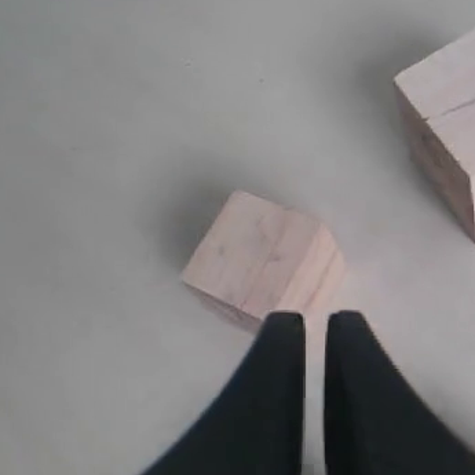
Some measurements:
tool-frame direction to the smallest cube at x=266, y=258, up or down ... down
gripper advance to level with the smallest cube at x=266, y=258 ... 199 mm
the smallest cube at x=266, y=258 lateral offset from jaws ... left by 20 mm
